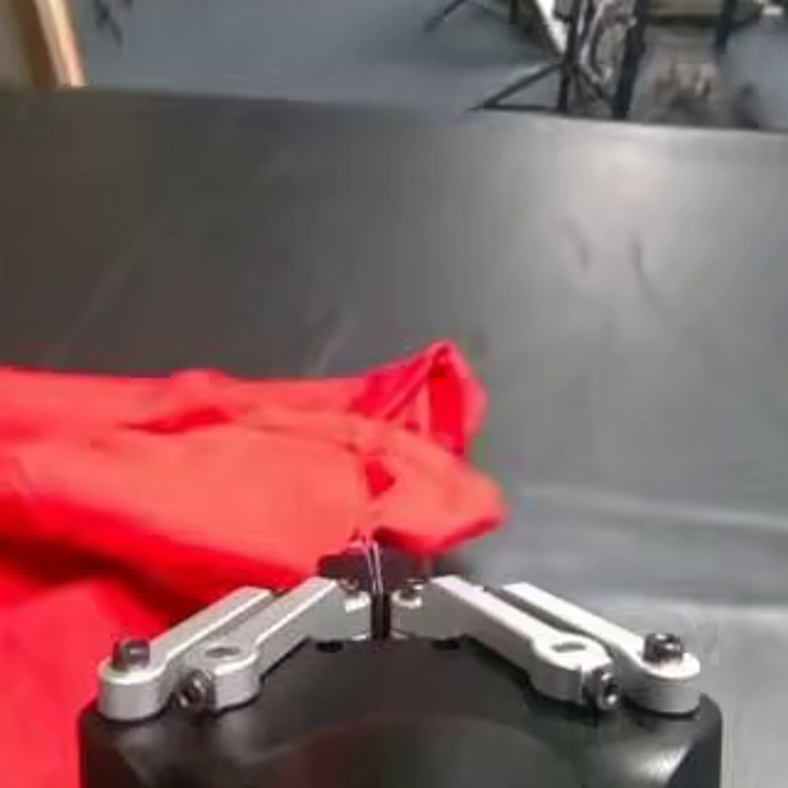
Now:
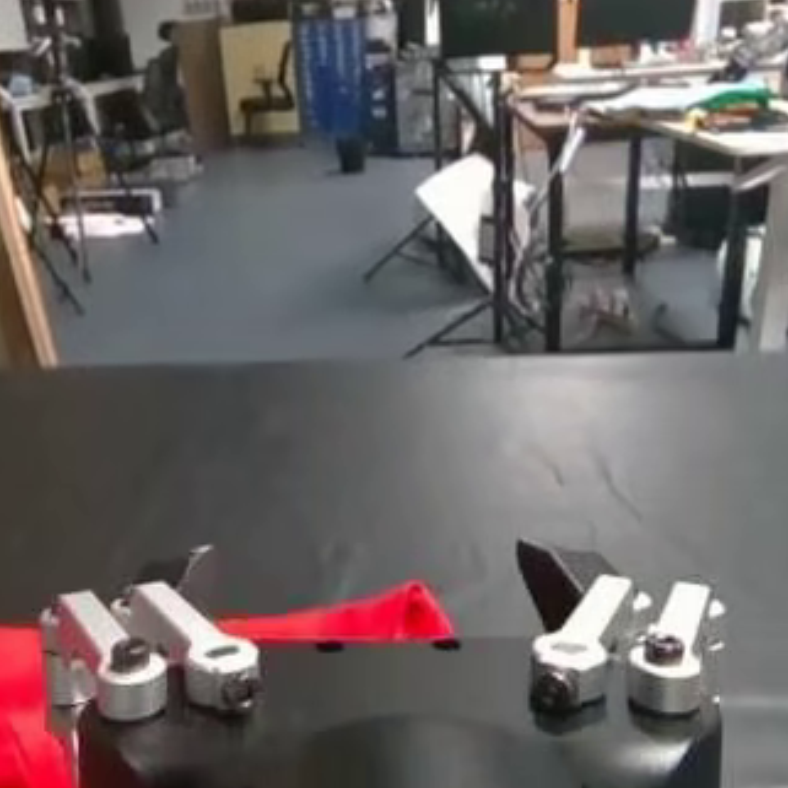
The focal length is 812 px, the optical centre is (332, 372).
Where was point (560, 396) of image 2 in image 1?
[607, 168]
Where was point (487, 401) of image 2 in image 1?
[525, 165]
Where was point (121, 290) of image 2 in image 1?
[163, 16]
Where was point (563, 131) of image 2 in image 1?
out of view
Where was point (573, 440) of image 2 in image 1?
[610, 218]
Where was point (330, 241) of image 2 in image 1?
out of view
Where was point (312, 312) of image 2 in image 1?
[366, 60]
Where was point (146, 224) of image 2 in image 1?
out of view
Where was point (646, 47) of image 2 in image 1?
out of view
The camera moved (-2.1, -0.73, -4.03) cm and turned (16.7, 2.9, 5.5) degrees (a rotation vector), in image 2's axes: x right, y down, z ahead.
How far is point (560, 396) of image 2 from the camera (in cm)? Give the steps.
In image 1: (607, 168)
Lens distortion: small
Corrected for the turn = (607, 168) rotated by (-16.7, -2.9, -5.5) degrees = (545, 388)
Disparity in x = 545 - 560 = -15 px
Pixels from centre = 545 - 332 = 213 px
Depth = (focal length * move right - pixels from centre * move ahead) / disparity = (812 * (-2.1) - 213 * (-4.03)) / (-15) = (-1705.2 - (-858.39)) / (-15) = -846.81 / (-15) = 56.5 cm
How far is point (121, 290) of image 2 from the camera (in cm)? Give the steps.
In image 1: (163, 16)
Lens distortion: small
Corrected for the turn = (163, 16) rotated by (-16.7, -2.9, -5.5) degrees = (113, 288)
Disparity in x = 113 - 121 = -8 px, too small to triangulate
Depth by eye ≈ 366.9 cm
